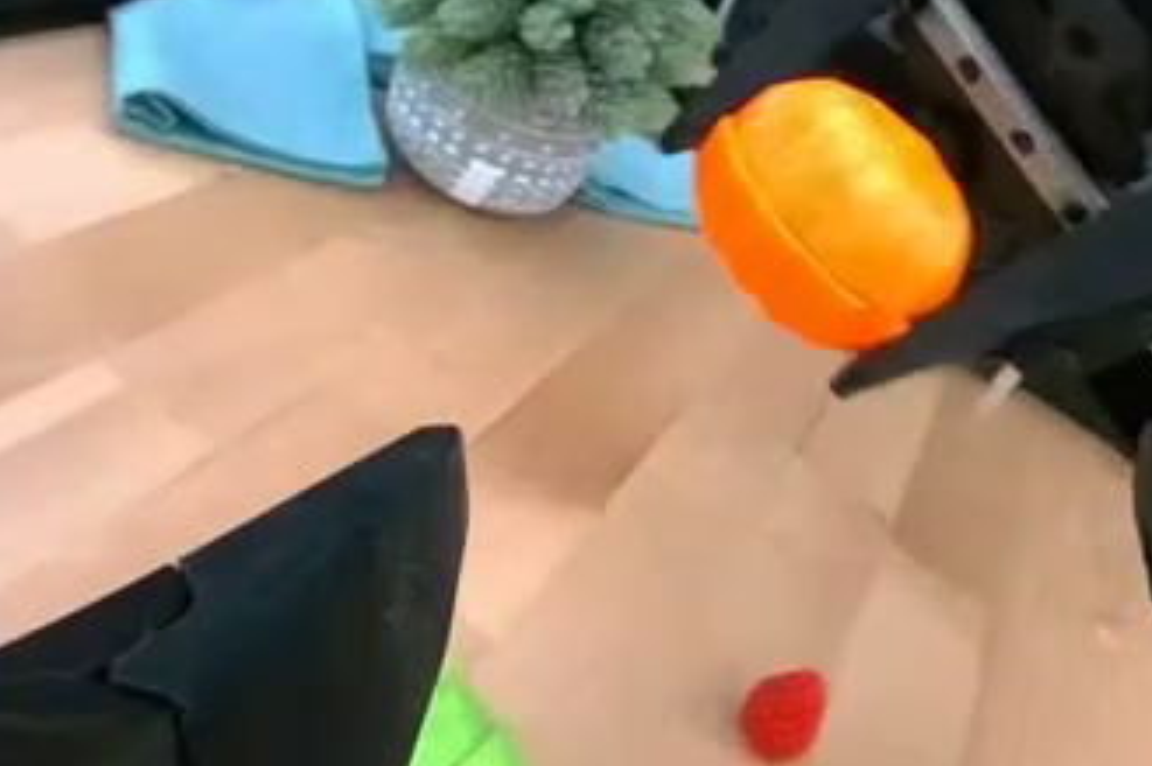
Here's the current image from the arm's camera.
If a photographer sorted just the orange pumpkin-shaped toy and the red strawberry located at (782,711) into near and far layers, would the red strawberry located at (782,711) go in the background or the foreground? Answer: the background
Calling sorted(objects, key=lambda o: o.y) on pixel coordinates with y pointing down, which is last, the orange pumpkin-shaped toy or the red strawberry located at (782,711)? Answer: the red strawberry
Comparing closeness to the camera, which of these claims is accurate: the orange pumpkin-shaped toy is nearer or the red strawberry located at (782,711) is nearer? Answer: the orange pumpkin-shaped toy is nearer
If a waterline drawn on the image rose steadily from its bottom edge, which of the orange pumpkin-shaped toy or the red strawberry located at (782,711) would it reach first? Answer: the red strawberry
